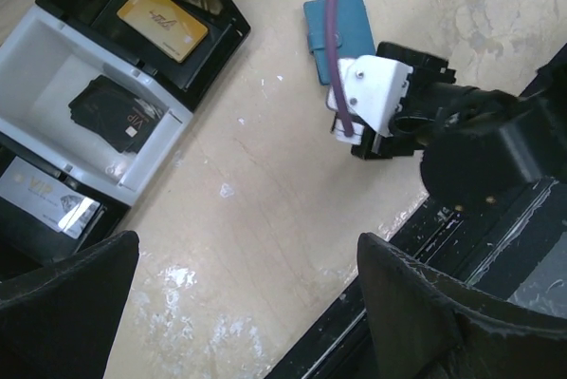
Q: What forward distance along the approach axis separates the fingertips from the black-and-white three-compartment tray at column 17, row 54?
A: About 0.259 m, forward only.
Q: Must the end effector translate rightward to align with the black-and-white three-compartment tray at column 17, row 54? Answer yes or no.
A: No.
